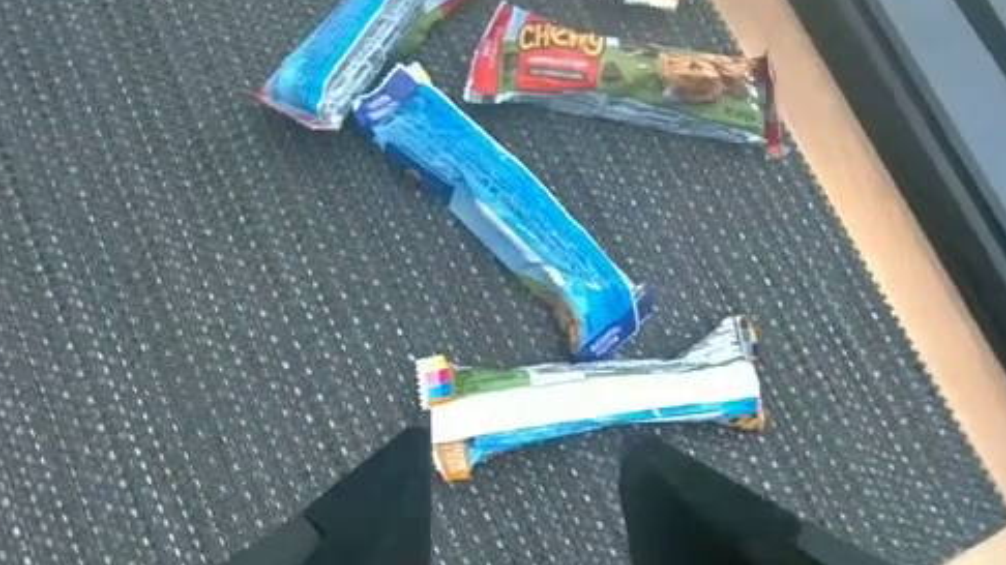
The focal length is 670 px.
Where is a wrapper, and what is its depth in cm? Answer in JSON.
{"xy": [501, 410], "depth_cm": 22.7}
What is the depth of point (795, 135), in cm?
29.0
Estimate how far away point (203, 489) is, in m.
0.228
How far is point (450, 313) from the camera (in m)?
0.254
